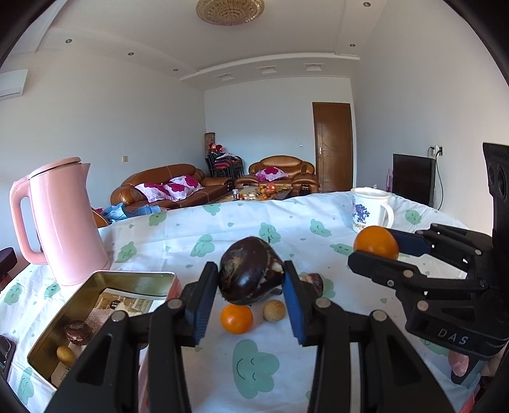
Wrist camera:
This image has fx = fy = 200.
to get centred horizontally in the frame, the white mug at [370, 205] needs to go left.
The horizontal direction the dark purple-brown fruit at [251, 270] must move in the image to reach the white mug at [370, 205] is right.
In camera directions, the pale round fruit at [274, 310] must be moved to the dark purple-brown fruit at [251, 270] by 0.027 m left, 0.074 m up and 0.093 m back.
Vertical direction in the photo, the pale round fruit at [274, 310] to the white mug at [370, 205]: up.
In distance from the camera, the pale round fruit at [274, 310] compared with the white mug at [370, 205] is closer.
